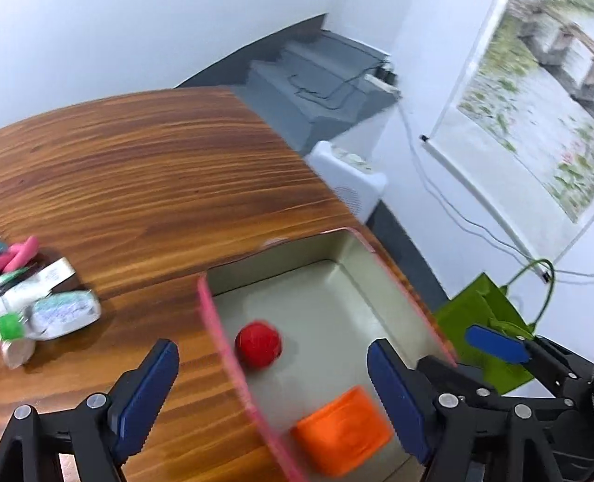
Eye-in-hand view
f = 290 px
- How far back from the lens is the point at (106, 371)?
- 18.8 centimeters from the camera.
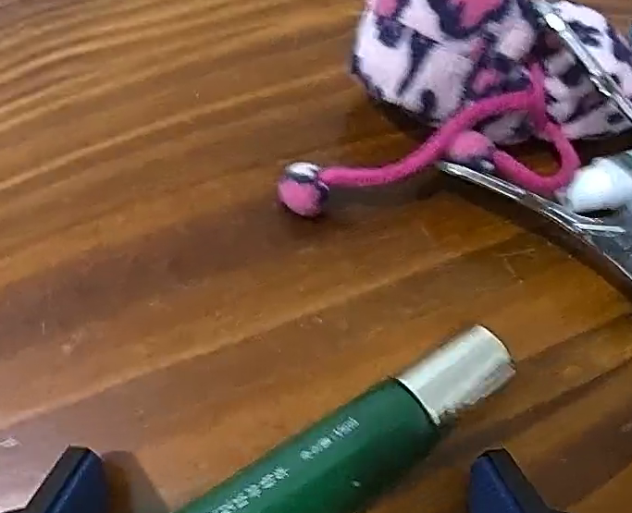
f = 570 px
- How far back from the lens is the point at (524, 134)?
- 15.7 centimeters from the camera.
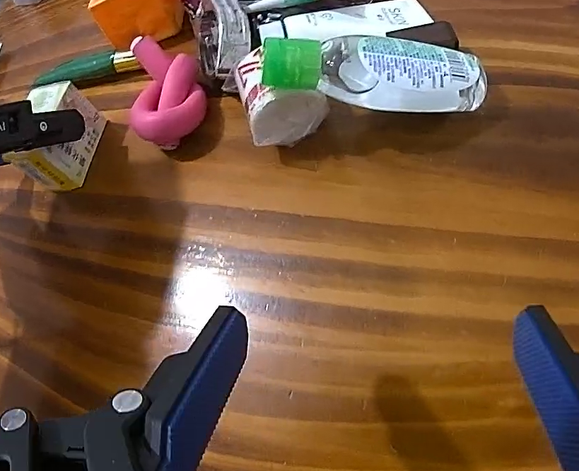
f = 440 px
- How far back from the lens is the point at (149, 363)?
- 19.9 centimeters from the camera.
